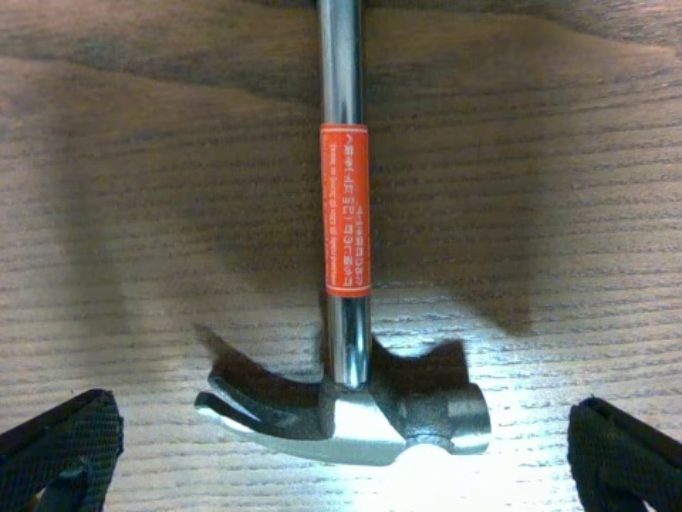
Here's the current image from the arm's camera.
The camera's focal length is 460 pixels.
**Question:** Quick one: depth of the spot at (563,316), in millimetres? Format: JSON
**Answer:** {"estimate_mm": 113}

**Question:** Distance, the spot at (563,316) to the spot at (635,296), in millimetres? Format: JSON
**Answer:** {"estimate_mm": 18}

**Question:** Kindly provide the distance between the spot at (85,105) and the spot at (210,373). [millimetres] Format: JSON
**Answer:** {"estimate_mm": 69}

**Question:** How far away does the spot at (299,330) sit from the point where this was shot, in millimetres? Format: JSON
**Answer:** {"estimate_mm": 114}

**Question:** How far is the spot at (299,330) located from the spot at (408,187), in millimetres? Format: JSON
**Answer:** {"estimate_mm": 44}

